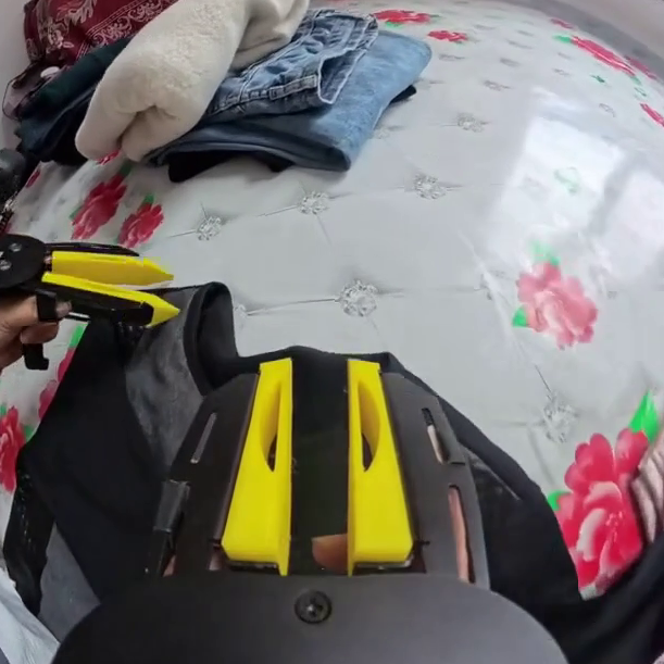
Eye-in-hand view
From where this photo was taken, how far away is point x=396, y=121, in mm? 333 mm
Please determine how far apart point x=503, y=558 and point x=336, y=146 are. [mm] 377 mm
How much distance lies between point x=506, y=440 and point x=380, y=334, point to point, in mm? 126 mm
